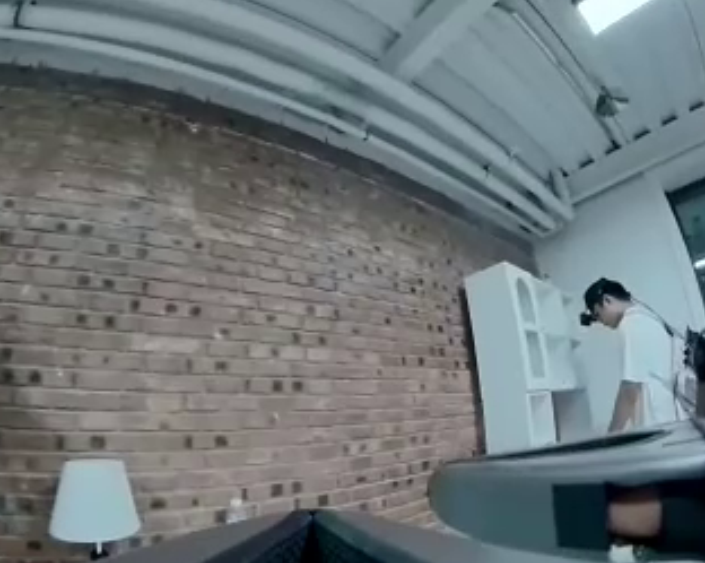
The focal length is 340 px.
The range from the camera to the spot at pixel (351, 166) is 177.7cm.
From where the picture was taken, the spot at pixel (281, 324) is about 119.6cm away.
Of the spot at pixel (25, 358) and the spot at pixel (270, 71), the one in front from the camera's view is the spot at pixel (25, 358).
From the viewpoint of this photo, the spot at pixel (249, 299) is 115.6cm away.
Taking depth into account, the spot at pixel (136, 333) and the spot at pixel (351, 166) are 132.3cm apart.
The spot at pixel (136, 333) lies at roughly 88.5cm from the camera.
Relative to the camera, the spot at pixel (550, 209) sits at a depth of 253.5cm.
Straight-line distance, the spot at pixel (25, 358) to the spot at pixel (281, 324): 82.2cm.
